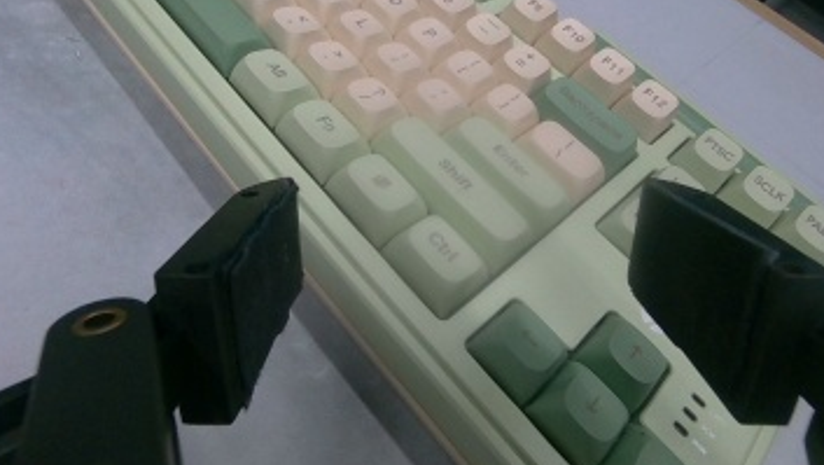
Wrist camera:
camera-nearest of the Ctrl key at x=428, y=253 and the long green spacebar = Ctrl key
estimated depth of the keyboard (inches) = 6
